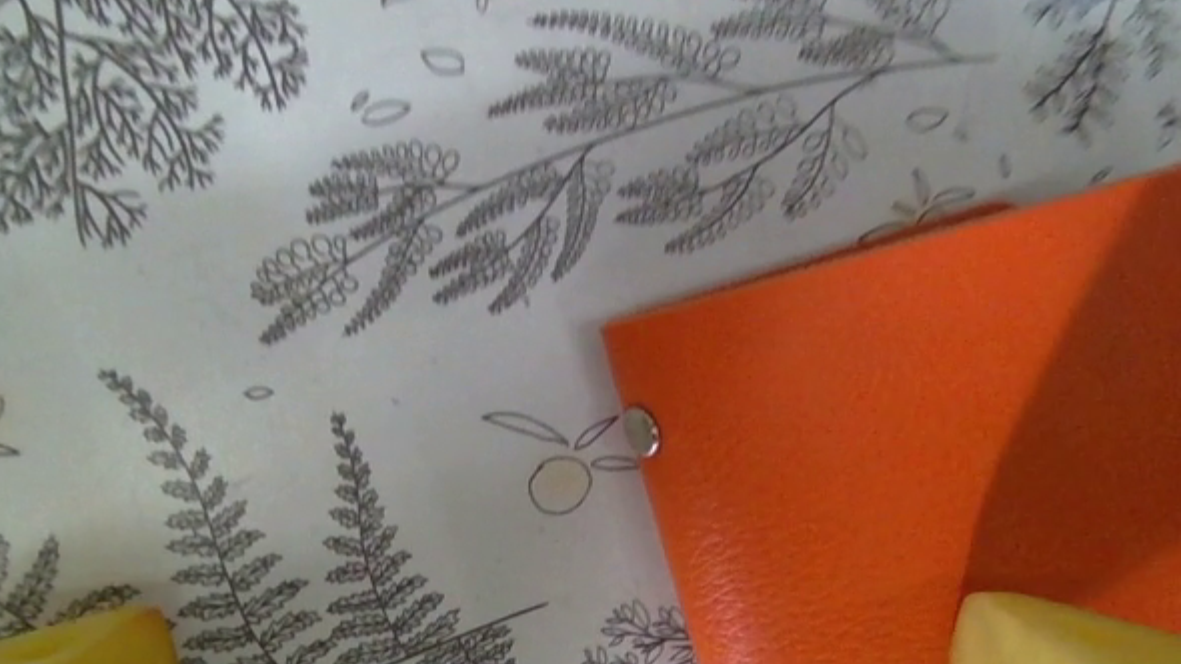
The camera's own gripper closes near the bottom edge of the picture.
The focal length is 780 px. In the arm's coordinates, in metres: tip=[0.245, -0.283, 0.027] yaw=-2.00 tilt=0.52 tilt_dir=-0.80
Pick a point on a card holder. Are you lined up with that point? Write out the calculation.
Card holder: at (907, 425)
Going straight down, the gripper lands at: (544, 611)
Error right in the picture ≈ 0.040 m
Error up in the picture ≈ 0.026 m
Picture right, in the arm's axes = (cos(yaw), sin(yaw)) = (cos(-2.00), sin(-2.00)) = (-0.416, -0.909)
Picture up, in the arm's axes = (-sin(yaw), cos(yaw)) = (0.909, -0.416)
Move = error right × picture right + error up × picture up = 0.040 × (-0.416, -0.909) + 0.026 × (0.909, -0.416) = (0.007, -0.047) m
Goal = tip + move = (0.245, -0.283) + (0.007, -0.047) = (0.252, -0.330) m
Length of the move = √(0.007² + (-0.047)²) = 0.048 m
Lined up (within 0.02 m)? 0.048 ≥ 0.02, so no
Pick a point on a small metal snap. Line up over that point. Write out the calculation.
Small metal snap: at (641, 425)
Going straight down, the gripper lands at: (544, 611)
Error right in the picture ≈ 0.010 m
Error up in the picture ≈ 0.026 m
Picture right, in the arm's axes = (cos(yaw), sin(yaw)) = (cos(-2.00), sin(-2.00)) = (-0.416, -0.909)
Picture up, in the arm's axes = (-sin(yaw), cos(yaw)) = (0.909, -0.416)
Move = error right × picture right + error up × picture up = 0.010 × (-0.416, -0.909) + 0.026 × (0.909, -0.416) = (0.019, -0.020) m
Goal = tip + move = (0.245, -0.283) + (0.019, -0.020) = (0.264, -0.303) m
Length of the move = √(0.019² + (-0.020)²) = 0.028 m
Lined up before moving (within 0.02 m)? 0.028 ≥ 0.02, so no
